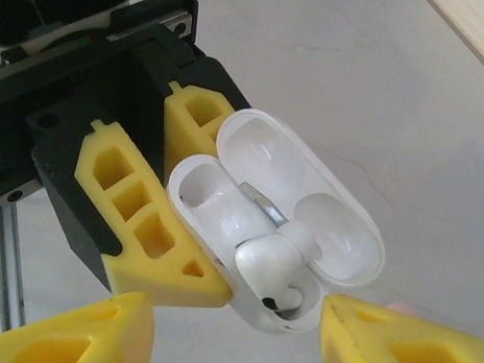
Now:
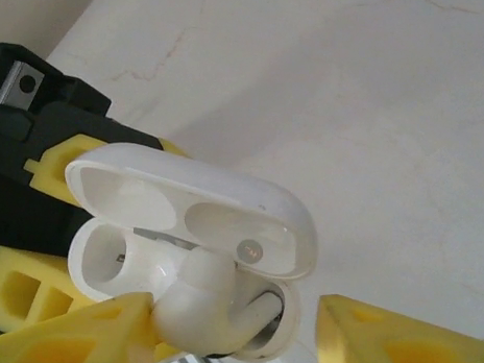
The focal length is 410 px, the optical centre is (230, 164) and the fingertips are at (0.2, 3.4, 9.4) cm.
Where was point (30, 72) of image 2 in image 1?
[187, 23]
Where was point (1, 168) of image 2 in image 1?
[152, 70]
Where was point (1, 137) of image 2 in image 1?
[163, 50]
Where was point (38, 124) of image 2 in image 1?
[195, 64]
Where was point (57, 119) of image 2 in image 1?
[211, 72]
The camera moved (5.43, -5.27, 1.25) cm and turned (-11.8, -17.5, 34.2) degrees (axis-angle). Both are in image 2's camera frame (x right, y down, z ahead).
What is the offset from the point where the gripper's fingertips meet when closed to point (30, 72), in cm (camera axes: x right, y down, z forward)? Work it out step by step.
Match in image 1: (187, 23)
Lens distortion: small
Without the rotation = (187, 23) rotated by (11.8, 17.5, -34.2) degrees = (204, -55)
Disparity in x = 204 − 30 = 174 px
Pixels from centre = 204 − 230 = -26 px
Depth = (focal length × move right − pixels from centre × move ahead) ÷ disparity = (410 × 5.43 − (-26) × 1.25) ÷ 174 = (2226.3 − (-32.5)) ÷ 174 = 2258.8 ÷ 174 = 13.0 cm
Right of the camera = (x − centre x) × depth ÷ focal length = (30 − 230) × 13.0 ÷ 410 = -6.3 cm
Down from the camera = (y − centre y) × depth ÷ focal length = (72 − 164) × 13.0 ÷ 410 = -2.9 cm
From the fingertips = (right, down, depth) − fingertips = (-6.3, -2.9, 13.0) − (0.2, 3.4, 9.4) = (-6.5, -6.3, 3.6) cm
If I closed now, would that point be between the fingertips? no
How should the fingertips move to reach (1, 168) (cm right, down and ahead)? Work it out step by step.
Match in image 1: (152, 70)
Lens distortion: small
Without the rotation = (152, 70) rotated by (11.8, 17.5, -34.2) degrees = (205, 11)
Disparity in x = 205 − 1 = 204 px
Pixels from centre = 205 − 230 = -25 px
Depth = (focal length × move right − pixels from centre × move ahead) ÷ disparity = (410 × 5.43 − (-25) × 1.25) ÷ 204 = (2226.3 − (-31.25)) ÷ 204 = 2257.55 ÷ 204 = 11.1 cm
Right of the camera = (x − centre x) × depth ÷ focal length = (1 − 230) × 11.1 ÷ 410 = -6.2 cm
Down from the camera = (y − centre y) × depth ÷ focal length = (168 − 164) × 11.1 ÷ 410 = 0.1 cm
From the fingertips = (right, down, depth) − fingertips = (-6.2, 0.1, 11.1) − (0.2, 3.4, 9.4) = (-6.4, -3.3, 1.7) cm
If I closed now, would that point be between the fingertips? no
